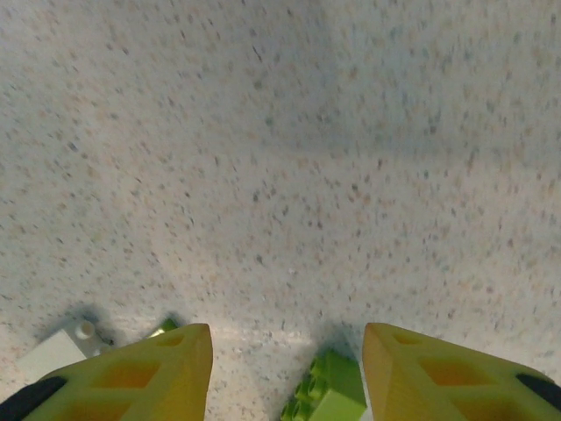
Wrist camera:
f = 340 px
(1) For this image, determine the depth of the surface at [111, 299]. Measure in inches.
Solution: Close to 7.4 in.
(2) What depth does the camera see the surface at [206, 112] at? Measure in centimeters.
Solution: About 16.4 cm.
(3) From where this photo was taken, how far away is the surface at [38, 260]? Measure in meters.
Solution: Depth: 0.188 m.
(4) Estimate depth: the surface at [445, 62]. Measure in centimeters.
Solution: Looks like 14.9 cm.
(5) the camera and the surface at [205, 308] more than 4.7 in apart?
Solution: yes
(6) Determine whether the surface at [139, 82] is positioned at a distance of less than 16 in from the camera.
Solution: yes
